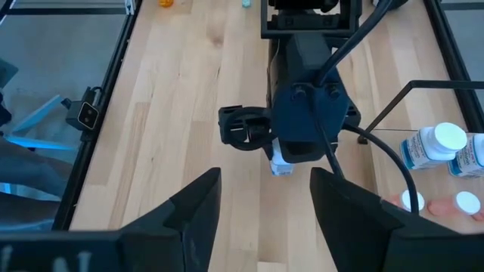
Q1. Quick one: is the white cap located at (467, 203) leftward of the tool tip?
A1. no

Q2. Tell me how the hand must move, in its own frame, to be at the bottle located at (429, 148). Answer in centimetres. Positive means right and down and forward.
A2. 24.9, 8.1, 21.2

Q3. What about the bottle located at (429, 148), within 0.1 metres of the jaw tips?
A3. no

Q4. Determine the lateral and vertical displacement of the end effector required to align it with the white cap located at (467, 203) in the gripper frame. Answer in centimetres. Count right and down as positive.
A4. 27.1, 13.2

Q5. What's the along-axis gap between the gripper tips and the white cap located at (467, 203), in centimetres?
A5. 15.8

